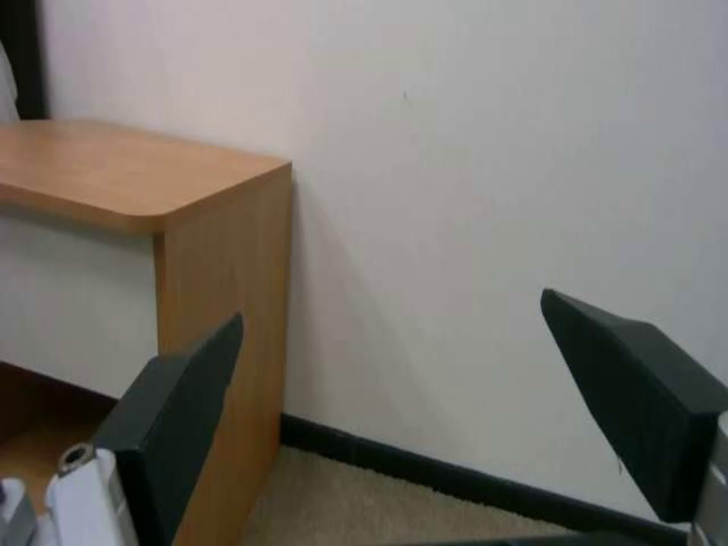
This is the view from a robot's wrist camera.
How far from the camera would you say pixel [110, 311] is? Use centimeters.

Roughly 36.4 cm.

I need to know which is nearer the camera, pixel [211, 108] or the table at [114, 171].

The table at [114, 171].

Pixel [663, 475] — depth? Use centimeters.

Roughly 7.9 cm.

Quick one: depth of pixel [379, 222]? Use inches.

Roughly 24.9 in.

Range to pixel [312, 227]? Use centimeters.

Roughly 65.8 cm.

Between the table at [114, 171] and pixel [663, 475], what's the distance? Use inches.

Roughly 19.8 in.

